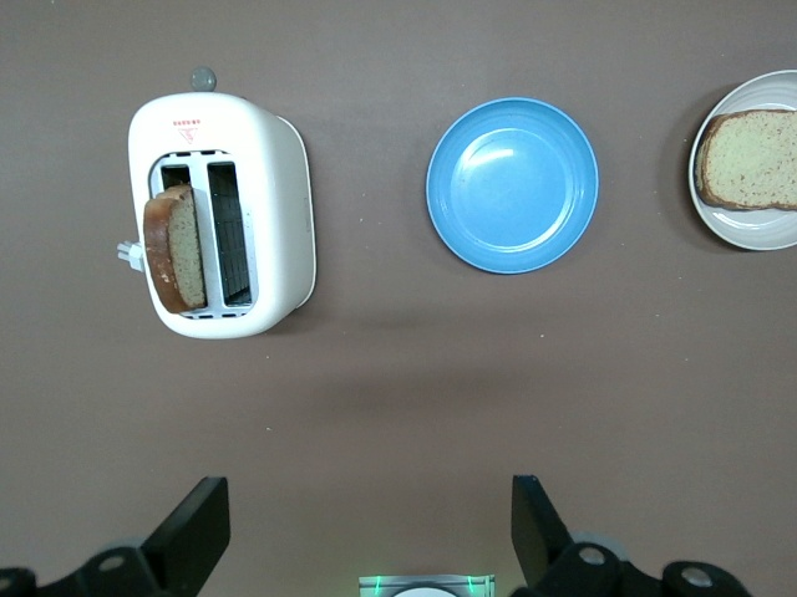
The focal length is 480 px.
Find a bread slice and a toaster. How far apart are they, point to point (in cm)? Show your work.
Bread slice: pixel (169, 217), depth ≈ 38.6 cm
Toaster: pixel (212, 142), depth ≈ 41.3 cm
Difference across the image ≈ 7.3 cm
Depth difference = 41.3 - 38.6 = 2.7 cm
Total distance = √(difference across the image² + depth difference²) = √(7.3² + 2.7²) = 7.8 cm
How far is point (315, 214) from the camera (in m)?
0.584
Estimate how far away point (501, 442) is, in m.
0.643
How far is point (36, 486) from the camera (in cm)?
66.6
